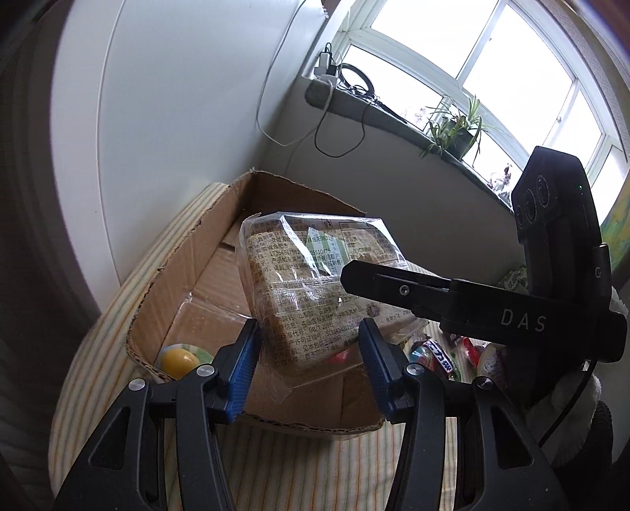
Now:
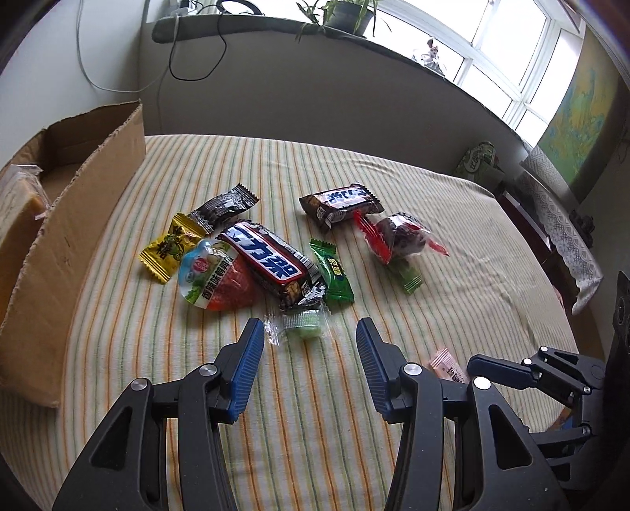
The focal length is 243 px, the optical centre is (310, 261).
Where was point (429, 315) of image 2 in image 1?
hidden
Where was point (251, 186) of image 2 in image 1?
hidden
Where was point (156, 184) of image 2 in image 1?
hidden
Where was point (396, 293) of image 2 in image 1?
hidden
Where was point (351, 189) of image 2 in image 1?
hidden
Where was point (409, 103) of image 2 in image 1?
[479, 227]
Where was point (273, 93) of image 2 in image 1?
[385, 193]
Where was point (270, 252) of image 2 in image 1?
[443, 357]
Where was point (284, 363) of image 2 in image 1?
hidden
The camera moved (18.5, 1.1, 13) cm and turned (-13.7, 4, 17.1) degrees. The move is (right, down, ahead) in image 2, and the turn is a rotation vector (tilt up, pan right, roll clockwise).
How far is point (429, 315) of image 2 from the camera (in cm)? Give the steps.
In image 1: hidden, so can't triangulate
Depth ≈ 16.6 cm
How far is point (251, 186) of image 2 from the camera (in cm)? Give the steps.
In image 1: hidden, so can't triangulate
Depth ≈ 20.4 cm
